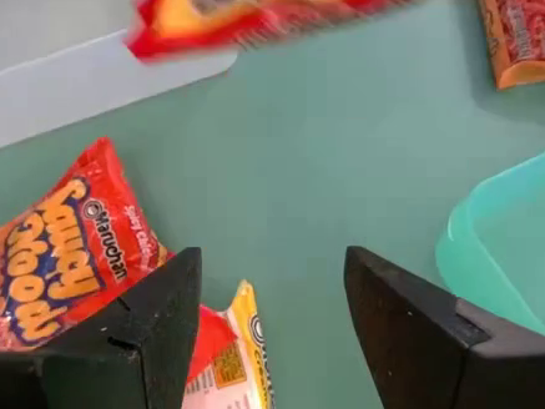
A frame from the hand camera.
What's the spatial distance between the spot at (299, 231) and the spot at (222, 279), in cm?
Straight line: 5.2 centimeters.
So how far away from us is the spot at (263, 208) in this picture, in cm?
24.3 centimeters.
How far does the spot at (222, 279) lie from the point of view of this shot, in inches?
It's about 9.0 inches away.
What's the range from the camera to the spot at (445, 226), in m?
0.234 meters, roughly.
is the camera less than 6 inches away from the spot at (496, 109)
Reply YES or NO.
NO
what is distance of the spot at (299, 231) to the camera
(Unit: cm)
Maybe 23.7 centimeters.
